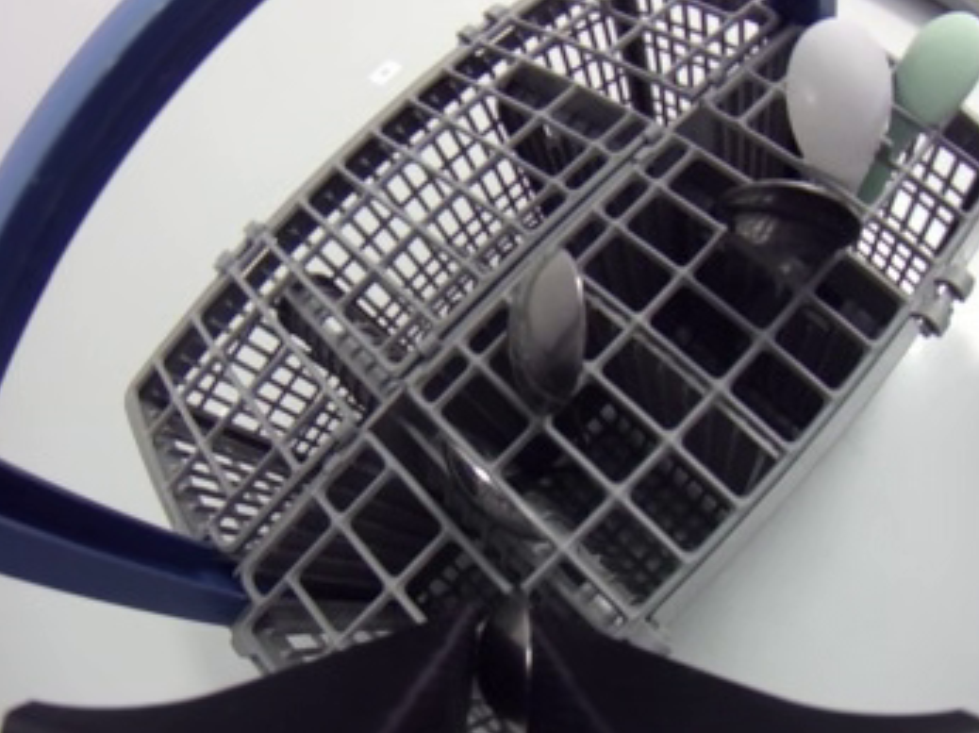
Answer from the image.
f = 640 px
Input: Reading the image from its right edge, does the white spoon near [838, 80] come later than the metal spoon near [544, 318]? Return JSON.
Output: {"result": "no"}
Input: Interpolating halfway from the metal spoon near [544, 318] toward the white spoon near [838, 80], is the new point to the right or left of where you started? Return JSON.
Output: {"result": "right"}
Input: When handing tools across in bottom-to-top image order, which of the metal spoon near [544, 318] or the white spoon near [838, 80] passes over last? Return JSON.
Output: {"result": "the white spoon"}
